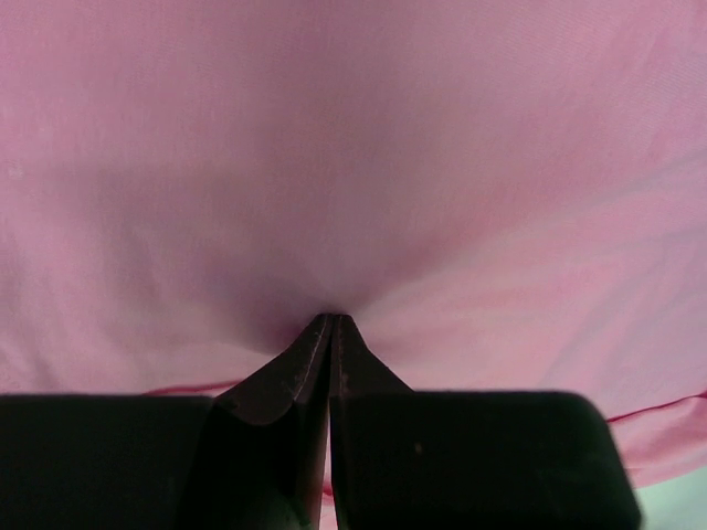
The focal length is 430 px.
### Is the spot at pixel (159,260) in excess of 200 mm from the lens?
No

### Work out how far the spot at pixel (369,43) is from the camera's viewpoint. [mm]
98 mm

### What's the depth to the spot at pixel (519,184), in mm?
130 mm

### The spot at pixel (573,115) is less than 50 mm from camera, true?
No

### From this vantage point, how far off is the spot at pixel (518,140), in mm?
120 mm

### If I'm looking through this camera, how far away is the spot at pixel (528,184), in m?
0.130 m

